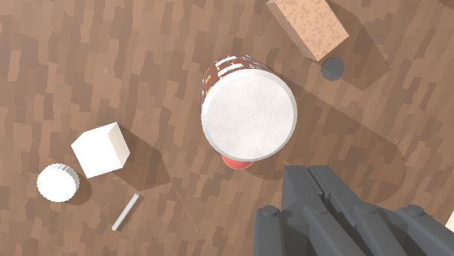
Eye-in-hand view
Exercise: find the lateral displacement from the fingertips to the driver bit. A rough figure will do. 14 centimeters left
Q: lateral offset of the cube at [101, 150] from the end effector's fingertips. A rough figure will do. 15 centimeters left
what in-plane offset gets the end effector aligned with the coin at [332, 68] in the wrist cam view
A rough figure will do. 9 centimeters right, 2 centimeters up
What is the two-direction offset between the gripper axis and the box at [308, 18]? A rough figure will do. 5 centimeters right, 7 centimeters up
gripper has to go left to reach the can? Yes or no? yes
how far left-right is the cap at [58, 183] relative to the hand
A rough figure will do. 21 centimeters left
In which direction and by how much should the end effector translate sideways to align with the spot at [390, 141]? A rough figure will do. 17 centimeters right
